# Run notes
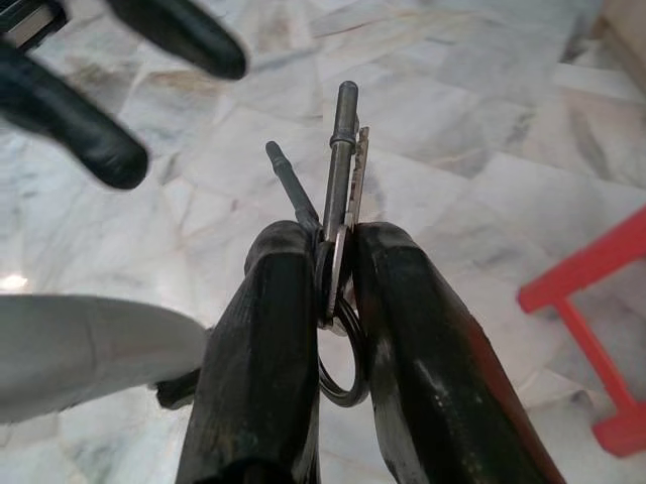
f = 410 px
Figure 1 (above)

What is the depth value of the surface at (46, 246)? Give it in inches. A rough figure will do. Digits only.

41

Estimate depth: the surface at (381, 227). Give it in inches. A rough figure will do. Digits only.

3

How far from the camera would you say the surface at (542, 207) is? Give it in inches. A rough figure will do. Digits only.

39

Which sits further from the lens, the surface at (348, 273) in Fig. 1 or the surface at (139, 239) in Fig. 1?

surface at (139, 239) in Fig. 1

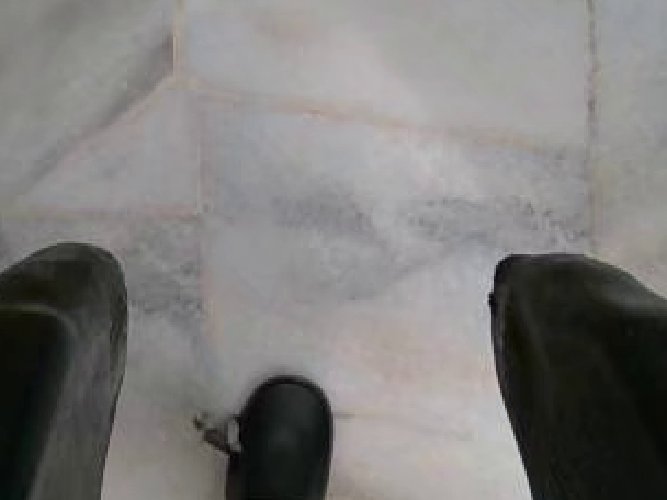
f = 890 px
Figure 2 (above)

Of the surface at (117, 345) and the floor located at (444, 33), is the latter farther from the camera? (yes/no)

yes

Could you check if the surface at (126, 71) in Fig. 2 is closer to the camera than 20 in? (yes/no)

no

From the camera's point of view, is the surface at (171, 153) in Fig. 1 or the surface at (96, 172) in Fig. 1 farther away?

surface at (171, 153) in Fig. 1

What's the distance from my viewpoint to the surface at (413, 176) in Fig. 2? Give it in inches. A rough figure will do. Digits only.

27

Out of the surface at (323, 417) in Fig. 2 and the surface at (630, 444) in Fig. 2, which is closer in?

surface at (630, 444) in Fig. 2

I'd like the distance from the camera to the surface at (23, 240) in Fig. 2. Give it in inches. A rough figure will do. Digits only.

26

